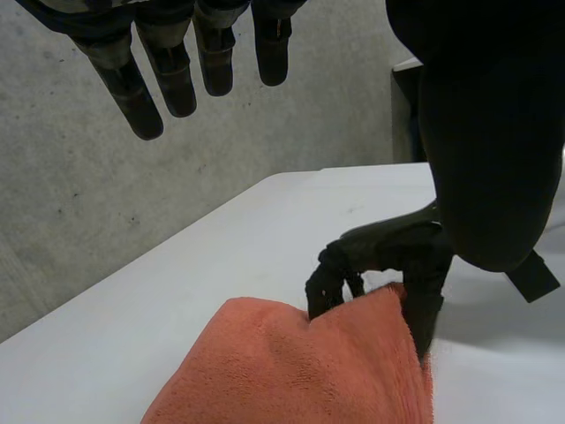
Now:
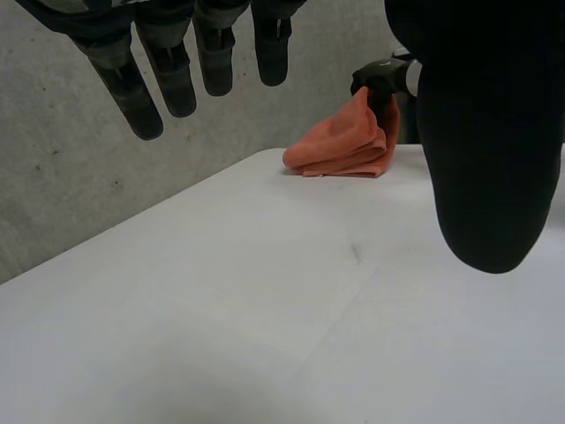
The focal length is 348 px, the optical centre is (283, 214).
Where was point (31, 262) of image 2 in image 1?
[56, 302]
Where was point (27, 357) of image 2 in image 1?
[61, 399]
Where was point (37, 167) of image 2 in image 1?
[59, 210]
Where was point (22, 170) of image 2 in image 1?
[45, 214]
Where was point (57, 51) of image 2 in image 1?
[74, 101]
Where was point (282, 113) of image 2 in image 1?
[288, 137]
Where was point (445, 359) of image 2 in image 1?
[464, 388]
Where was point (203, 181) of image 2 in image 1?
[215, 210]
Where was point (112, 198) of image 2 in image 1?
[130, 234]
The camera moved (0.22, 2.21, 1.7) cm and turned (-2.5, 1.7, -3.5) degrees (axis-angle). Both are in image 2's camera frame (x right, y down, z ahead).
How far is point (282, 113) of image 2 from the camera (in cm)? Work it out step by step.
Same point in image 1: (288, 137)
Lens distortion: small
With the camera's turn undone = (288, 137) rotated by (2.5, -1.7, 3.5) degrees = (283, 121)
Disparity in y = 121 - 113 = 8 px, too small to triangulate
Estimated depth ~ 105.6 cm
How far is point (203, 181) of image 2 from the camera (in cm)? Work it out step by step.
Same point in image 1: (215, 210)
Lens distortion: small
With the camera's turn undone = (215, 210) rotated by (2.5, -1.7, 3.5) degrees = (205, 190)
Disparity in y = 190 - 181 = 9 px, too small to triangulate
Estimated depth ~ 84.1 cm
